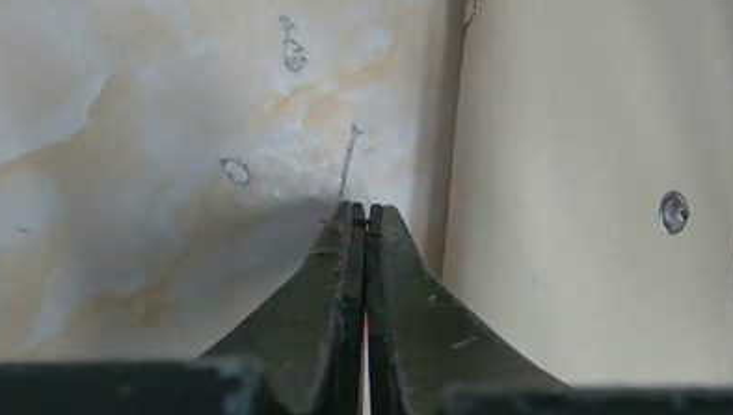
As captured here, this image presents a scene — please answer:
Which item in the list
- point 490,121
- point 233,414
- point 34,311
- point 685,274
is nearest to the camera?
point 233,414

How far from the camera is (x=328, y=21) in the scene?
151 mm

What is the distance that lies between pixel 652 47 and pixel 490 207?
0.051m

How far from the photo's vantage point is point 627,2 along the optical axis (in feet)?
0.531

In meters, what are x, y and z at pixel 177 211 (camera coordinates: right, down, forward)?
(-0.033, 0.000, 0.140)

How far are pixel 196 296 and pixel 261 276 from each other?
12 millimetres

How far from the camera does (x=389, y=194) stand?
0.521 feet

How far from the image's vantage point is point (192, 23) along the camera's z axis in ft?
0.456

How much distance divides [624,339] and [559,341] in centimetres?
1.7

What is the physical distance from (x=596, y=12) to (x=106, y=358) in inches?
4.41

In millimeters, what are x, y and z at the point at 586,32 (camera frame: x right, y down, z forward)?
(44, -35, 157)

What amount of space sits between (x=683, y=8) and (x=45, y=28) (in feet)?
0.421

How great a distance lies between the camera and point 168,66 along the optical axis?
0.138 meters

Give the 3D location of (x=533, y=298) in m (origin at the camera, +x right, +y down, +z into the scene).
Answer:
(0.032, 0.017, 0.155)

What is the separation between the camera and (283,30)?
5.78 inches

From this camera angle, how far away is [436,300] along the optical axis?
0.335ft

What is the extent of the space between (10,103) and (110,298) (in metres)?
0.036

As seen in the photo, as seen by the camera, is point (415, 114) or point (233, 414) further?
point (415, 114)

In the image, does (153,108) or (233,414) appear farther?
(153,108)

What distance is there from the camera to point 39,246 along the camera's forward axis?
13.1 cm

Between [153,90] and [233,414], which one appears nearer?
[233,414]

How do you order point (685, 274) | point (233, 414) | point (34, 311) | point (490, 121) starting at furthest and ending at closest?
point (685, 274)
point (490, 121)
point (34, 311)
point (233, 414)

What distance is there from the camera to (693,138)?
172 mm
